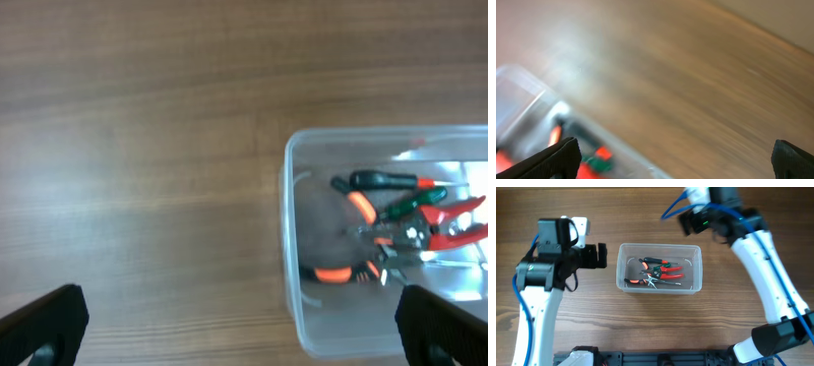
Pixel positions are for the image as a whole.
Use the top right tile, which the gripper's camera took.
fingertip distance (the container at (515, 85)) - 41.1 centimetres.
